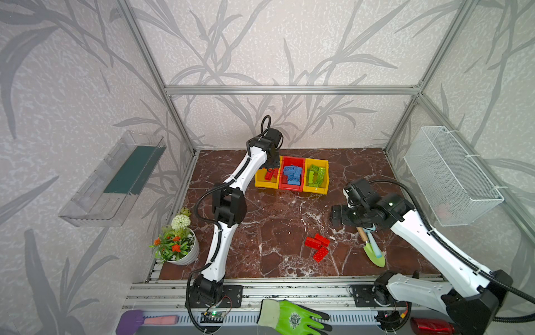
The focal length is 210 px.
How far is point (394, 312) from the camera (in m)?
0.73
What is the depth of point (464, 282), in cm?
39.9
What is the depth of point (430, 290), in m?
0.51
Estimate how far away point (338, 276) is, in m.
0.80
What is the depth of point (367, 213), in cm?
53.7
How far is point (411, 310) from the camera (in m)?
0.71
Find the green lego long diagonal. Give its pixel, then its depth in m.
(311, 176), 1.048 m
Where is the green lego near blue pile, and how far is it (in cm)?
(321, 173), 109.0 cm
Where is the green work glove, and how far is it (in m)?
(284, 316), 0.702 m
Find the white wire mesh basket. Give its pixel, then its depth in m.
(454, 189), 0.650 m
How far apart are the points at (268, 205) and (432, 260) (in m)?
0.68
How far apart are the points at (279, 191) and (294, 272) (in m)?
0.38
